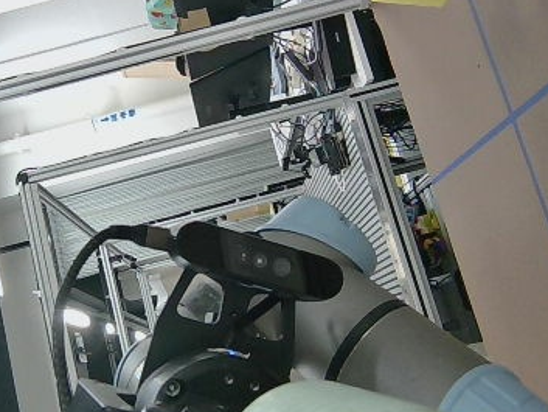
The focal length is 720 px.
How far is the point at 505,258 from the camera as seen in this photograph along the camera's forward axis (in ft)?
3.760

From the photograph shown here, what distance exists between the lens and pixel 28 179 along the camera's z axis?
206.9cm

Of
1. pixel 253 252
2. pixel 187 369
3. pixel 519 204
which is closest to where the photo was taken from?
pixel 187 369

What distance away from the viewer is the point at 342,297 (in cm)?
40.9

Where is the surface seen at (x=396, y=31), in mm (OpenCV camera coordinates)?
(223, -320, 1351)

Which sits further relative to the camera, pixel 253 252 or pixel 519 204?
pixel 519 204

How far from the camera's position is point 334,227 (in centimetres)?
46.3

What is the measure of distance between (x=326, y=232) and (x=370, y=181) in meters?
1.557

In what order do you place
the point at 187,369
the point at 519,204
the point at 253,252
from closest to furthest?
the point at 187,369 < the point at 253,252 < the point at 519,204

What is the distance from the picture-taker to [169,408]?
0.323 metres

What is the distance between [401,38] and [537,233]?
0.490 meters

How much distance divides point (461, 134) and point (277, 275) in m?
0.883

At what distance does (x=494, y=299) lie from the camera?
1.239m

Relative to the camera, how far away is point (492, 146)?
107.7 centimetres

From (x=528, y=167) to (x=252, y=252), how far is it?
2.360 ft

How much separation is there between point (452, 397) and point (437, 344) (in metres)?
0.034

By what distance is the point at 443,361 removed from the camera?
0.383m

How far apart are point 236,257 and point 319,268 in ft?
0.157

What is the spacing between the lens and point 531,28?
876 mm

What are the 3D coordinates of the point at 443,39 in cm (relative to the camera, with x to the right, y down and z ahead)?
(26.1, -25.9, 115.1)

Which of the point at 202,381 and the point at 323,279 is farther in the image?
the point at 323,279

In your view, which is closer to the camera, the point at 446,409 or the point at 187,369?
the point at 187,369

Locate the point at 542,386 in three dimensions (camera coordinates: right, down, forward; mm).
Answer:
(404, 273, 1140)
